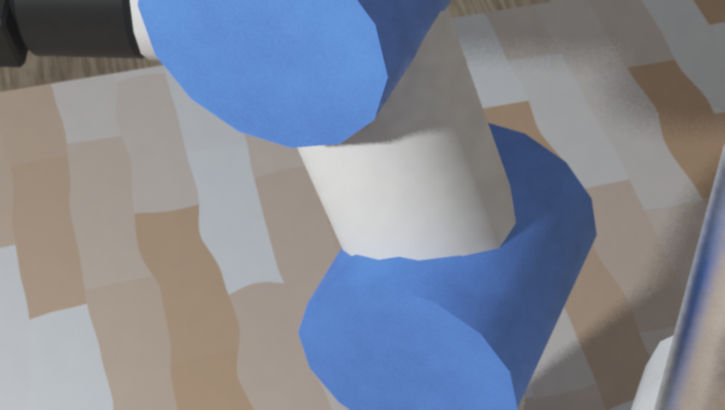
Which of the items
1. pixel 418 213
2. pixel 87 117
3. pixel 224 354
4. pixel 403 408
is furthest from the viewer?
pixel 87 117

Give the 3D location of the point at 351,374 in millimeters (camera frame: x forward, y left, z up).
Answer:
(515, 4, -57)

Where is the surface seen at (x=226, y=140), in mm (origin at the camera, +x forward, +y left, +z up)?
(811, 72, 34)

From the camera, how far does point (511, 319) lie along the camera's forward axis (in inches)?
19.08

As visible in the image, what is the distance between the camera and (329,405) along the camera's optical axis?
27.04 inches

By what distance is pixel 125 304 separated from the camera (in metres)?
0.730

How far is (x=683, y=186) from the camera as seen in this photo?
0.784 metres

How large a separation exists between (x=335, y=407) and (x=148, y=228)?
14.8 centimetres

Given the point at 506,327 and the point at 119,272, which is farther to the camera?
the point at 119,272

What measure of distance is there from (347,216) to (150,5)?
9.5 centimetres

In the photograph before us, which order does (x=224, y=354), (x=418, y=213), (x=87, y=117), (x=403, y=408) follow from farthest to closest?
1. (x=87, y=117)
2. (x=224, y=354)
3. (x=403, y=408)
4. (x=418, y=213)

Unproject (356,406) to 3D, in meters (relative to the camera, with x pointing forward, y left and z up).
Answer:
(0.526, 0.002, -0.070)

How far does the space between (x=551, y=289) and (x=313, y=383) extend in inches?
8.47

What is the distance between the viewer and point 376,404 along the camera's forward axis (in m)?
0.520

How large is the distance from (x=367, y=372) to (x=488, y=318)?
0.055m

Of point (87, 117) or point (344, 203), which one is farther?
point (87, 117)

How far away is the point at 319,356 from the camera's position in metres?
0.515

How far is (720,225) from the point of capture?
1.259 ft

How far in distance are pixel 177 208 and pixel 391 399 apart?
0.288m

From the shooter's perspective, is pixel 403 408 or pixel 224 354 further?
pixel 224 354

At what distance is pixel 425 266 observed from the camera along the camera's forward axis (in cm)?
48.1

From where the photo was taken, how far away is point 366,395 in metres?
0.519

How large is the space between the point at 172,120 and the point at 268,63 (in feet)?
1.313
